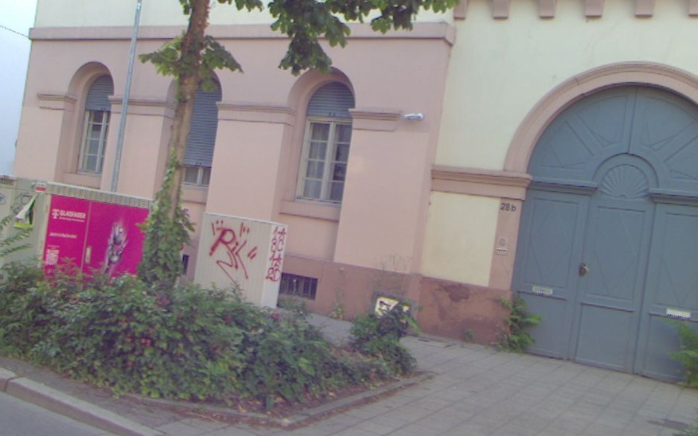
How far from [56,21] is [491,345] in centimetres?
1085

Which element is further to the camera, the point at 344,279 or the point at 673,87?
the point at 344,279

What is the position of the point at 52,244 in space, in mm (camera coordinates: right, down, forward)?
(-3223, 280, 8310)

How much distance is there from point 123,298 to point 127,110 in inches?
355

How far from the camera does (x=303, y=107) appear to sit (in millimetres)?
13509

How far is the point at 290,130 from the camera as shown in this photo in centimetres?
1344

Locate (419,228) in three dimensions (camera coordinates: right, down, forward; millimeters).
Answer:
(1046, 158, 12137)

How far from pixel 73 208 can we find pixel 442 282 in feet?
19.4

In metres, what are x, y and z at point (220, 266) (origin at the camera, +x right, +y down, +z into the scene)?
(-1.73, 0.62, 10.31)

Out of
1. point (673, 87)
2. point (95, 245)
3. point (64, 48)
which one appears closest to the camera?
point (95, 245)

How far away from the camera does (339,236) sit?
12643mm

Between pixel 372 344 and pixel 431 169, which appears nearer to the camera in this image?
pixel 372 344

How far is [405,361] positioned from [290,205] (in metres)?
4.96

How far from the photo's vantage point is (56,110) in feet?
51.6

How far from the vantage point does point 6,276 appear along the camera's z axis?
8.32 m

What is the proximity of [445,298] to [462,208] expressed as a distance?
1.36 meters

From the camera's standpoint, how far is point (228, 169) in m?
13.7

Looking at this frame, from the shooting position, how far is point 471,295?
472 inches

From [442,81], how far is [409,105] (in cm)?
63

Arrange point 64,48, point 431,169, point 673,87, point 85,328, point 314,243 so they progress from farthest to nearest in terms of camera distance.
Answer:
point 64,48, point 314,243, point 431,169, point 673,87, point 85,328

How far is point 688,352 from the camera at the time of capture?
10856mm

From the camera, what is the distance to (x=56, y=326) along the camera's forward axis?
22.4ft

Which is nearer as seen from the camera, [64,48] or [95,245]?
[95,245]
